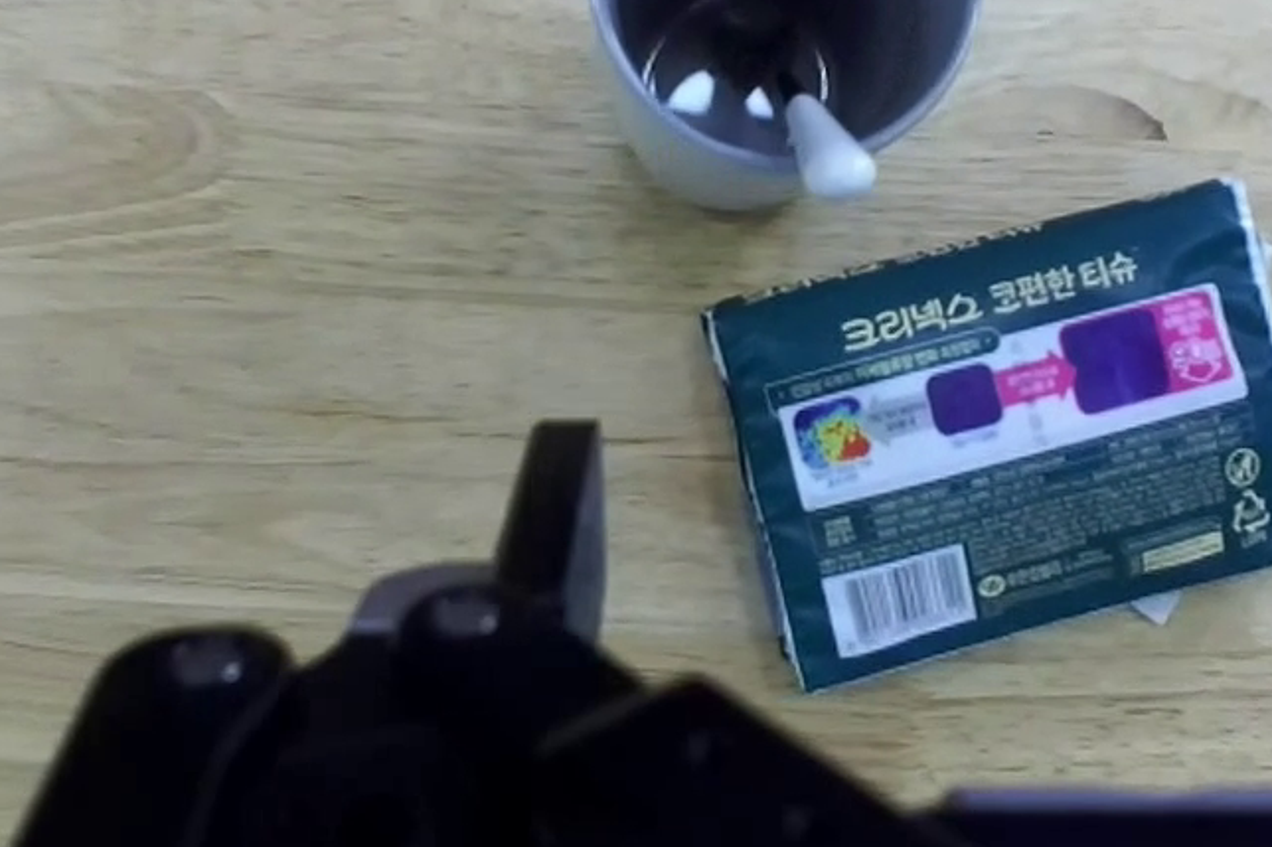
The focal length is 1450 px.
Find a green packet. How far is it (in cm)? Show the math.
Position in the image: (1014, 395)
Edges: (970, 240), (1064, 616)
Size in pixels = sqrt((1064 - 970)^2 + (616 - 240)^2) = 388 px
True size ≈ 10.9 cm
Distance from the camera = focal length * true size / size in pixels = 1450 * 10.9 / 388 = 40.7 cm
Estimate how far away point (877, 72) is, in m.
0.37
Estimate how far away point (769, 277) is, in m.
0.43
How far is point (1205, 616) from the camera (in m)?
0.43
